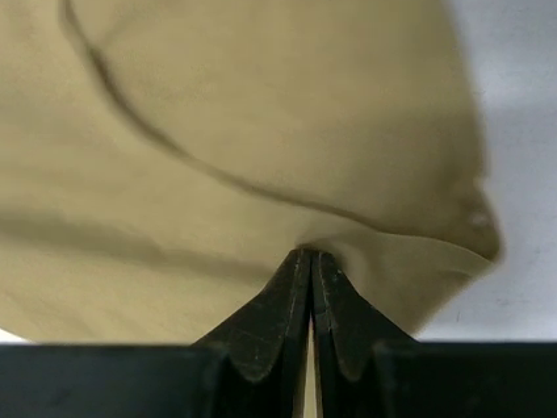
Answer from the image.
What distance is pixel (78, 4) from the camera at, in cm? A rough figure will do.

13 cm

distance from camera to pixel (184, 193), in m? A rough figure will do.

0.15 m

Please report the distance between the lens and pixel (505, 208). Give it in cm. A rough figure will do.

13 cm

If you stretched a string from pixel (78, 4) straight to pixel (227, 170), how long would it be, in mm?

57 mm

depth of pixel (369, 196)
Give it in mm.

135 mm

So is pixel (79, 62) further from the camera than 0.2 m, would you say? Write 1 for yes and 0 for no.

0

